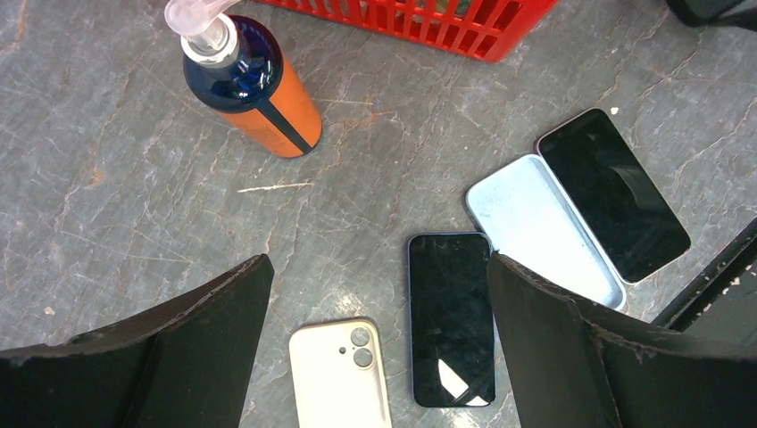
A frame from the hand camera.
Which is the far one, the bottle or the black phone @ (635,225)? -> The black phone sits farther back.
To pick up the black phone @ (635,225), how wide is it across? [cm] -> That'd be about 6.6 centimeters.
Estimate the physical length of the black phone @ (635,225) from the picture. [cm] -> around 14.6 centimeters
